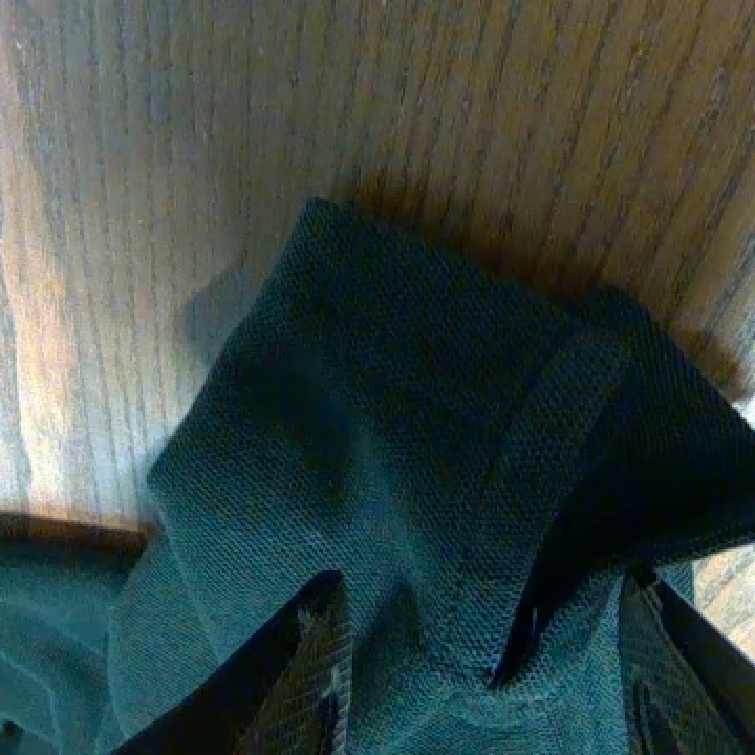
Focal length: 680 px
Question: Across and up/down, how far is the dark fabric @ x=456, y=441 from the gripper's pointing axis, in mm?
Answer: The gripper should go 3 mm to the left and 23 mm up.

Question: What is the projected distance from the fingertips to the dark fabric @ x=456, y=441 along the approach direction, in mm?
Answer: Around 10 mm to go.

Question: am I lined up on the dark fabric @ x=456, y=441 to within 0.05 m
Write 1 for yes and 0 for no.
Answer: 1

